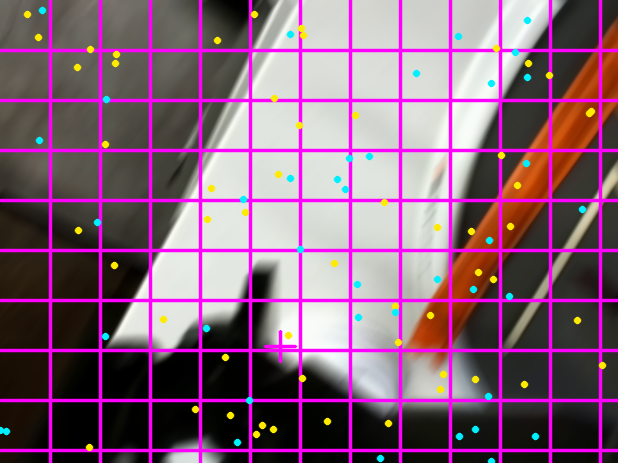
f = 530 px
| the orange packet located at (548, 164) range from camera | 9.8 inches |
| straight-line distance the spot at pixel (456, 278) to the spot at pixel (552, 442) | 7.4 inches |
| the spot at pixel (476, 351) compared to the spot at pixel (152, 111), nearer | The spot at pixel (476, 351) |
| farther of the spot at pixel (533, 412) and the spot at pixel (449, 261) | The spot at pixel (449, 261) |
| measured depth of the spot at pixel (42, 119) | 45.1 inches |
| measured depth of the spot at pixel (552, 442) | 3.4 inches |
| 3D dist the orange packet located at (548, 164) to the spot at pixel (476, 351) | 4.5 inches |
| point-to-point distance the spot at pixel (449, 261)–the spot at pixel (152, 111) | 39.5 inches |
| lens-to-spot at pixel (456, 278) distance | 10.7 inches |
